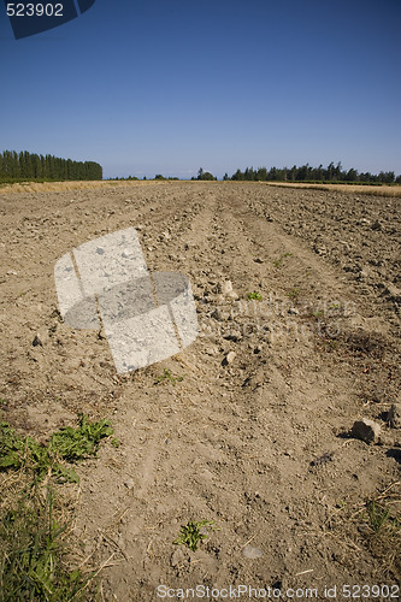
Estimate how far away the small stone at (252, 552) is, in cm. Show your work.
Edge pixels: (242, 552), (262, 552)
Actual size ≈ 12.1 cm
Apparent size = 262 - 242 = 20 px
Focal length ≈ 320 px
Depth = focal length * actual size / apparent size = 320 * 12.1 / 20 = 193.6 cm
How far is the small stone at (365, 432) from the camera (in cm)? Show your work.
Edge pixels: (352, 425), (380, 436)
Actual size ≈ 24.5 cm
Apparent size = sqrt((380 - 352)^2 + (436 - 425)^2) = 30 px
Depth = focal length * actual size / apparent size = 320 * 24.5 / 30 = 261.3 cm
